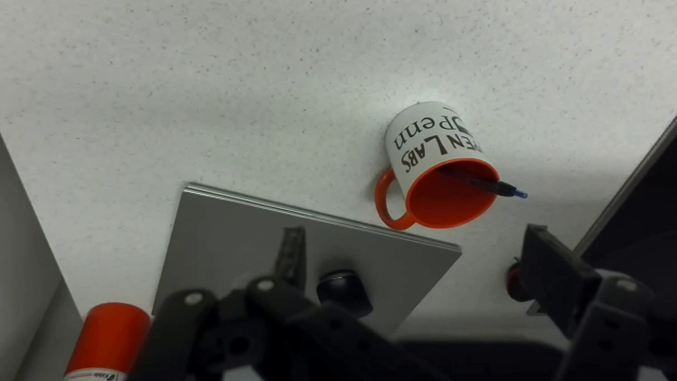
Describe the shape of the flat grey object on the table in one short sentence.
It is flat and rectangular with straight edges.
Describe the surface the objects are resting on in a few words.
A white speckled tabletop.
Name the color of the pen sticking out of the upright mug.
The mug is on its side; the pen is dark with a blue tip.
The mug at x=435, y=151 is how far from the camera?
355 millimetres
